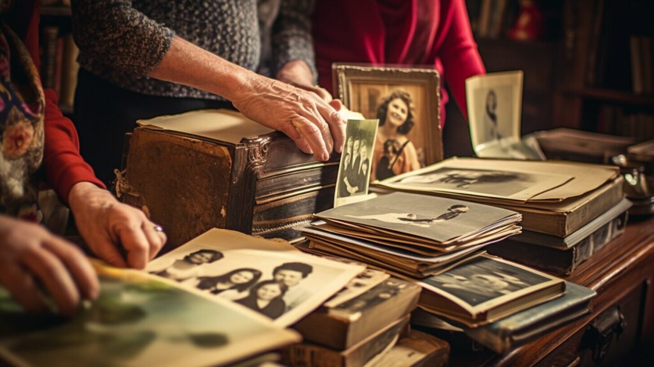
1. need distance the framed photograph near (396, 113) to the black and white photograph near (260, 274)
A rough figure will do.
I'd say 21 in.
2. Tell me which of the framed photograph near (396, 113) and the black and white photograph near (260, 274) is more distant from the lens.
The framed photograph is more distant.
